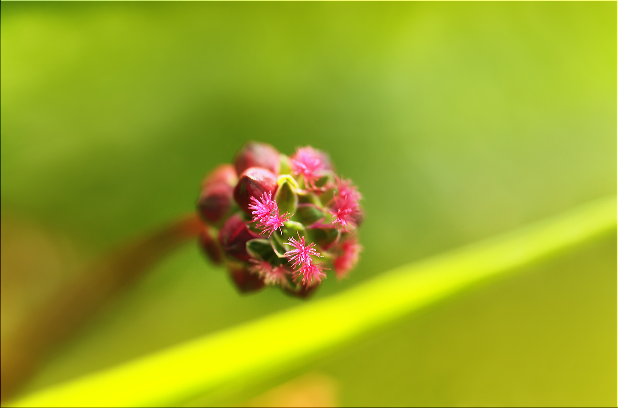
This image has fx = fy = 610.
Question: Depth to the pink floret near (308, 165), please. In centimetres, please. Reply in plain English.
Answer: The pink floret near (308, 165) sits 3.8 cm from the camera.

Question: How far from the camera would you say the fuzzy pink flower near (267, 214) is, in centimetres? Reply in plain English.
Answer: The fuzzy pink flower near (267, 214) appears at a camera distance of 3.5 cm.

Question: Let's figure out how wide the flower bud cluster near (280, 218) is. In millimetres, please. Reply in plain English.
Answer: From the image, the width of the flower bud cluster near (280, 218) is estimated at 11 mm.

